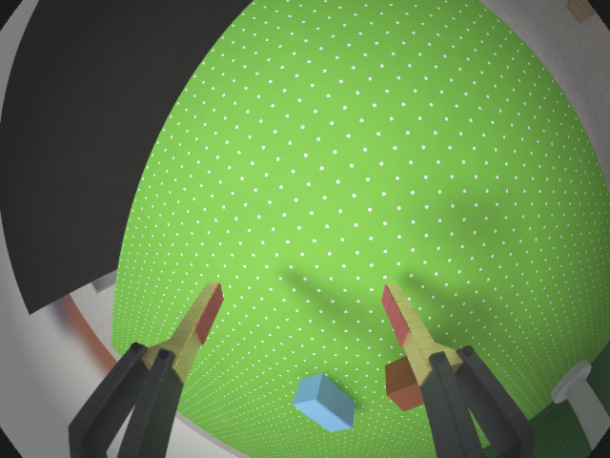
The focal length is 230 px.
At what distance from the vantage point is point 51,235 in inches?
8.86

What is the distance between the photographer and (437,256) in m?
0.144

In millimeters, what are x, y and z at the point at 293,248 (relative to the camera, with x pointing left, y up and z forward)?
(9, -14, 167)

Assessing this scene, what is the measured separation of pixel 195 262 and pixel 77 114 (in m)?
0.290

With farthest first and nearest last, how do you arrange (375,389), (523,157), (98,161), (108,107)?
1. (98,161)
2. (108,107)
3. (375,389)
4. (523,157)

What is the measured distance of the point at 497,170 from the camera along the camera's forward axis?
0.387 ft

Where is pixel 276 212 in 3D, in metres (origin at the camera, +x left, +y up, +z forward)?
(0.020, 0.012, 0.163)

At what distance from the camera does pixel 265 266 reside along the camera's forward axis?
0.578ft

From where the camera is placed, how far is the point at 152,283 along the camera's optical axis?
22.0cm

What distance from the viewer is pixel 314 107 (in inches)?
5.47

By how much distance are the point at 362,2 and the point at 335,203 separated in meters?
0.165

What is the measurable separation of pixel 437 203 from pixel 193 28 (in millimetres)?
417

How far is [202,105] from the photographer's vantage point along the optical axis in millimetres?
156

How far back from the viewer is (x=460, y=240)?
5.39 inches

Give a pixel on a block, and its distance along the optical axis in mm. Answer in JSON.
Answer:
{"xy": [325, 403], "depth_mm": 164}

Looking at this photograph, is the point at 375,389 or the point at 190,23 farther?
the point at 190,23

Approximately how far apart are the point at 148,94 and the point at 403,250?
0.426 m

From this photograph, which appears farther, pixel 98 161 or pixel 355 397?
pixel 98 161
